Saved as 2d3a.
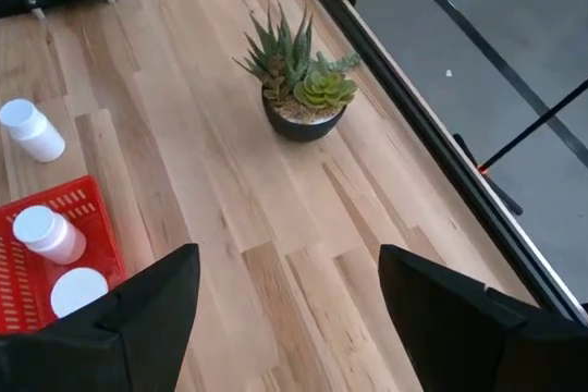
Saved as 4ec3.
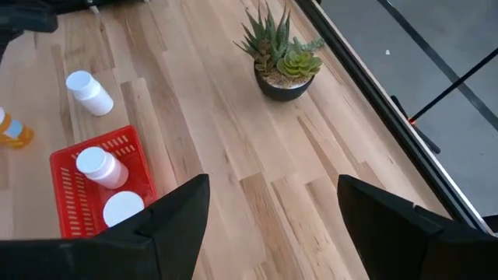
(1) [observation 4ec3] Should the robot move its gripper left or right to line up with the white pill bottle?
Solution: left
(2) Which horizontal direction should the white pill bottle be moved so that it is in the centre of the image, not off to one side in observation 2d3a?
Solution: right
